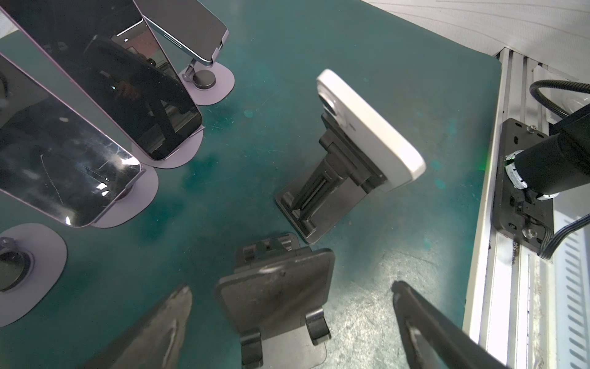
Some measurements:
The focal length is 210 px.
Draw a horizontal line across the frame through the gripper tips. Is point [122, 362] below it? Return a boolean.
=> True.
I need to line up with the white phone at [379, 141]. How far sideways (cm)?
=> Close to 4.2 centimeters right.
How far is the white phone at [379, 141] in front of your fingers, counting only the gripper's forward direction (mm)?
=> Still 30 millimeters.
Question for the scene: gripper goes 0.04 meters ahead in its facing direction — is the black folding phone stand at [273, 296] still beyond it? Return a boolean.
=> False
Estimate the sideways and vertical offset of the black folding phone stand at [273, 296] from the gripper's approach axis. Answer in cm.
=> It's 0.9 centimeters left and 2.9 centimeters down.
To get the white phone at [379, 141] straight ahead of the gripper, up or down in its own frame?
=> For pointing at the white phone at [379, 141], the required vertical shift in the gripper's frame is up.
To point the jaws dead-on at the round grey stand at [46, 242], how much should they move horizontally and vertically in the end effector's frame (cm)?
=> The gripper should go 24.8 centimeters left and 6.3 centimeters down.
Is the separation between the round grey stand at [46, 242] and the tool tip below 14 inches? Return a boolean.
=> True
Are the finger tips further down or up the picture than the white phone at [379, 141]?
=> In the picture, the finger tips appear further down.
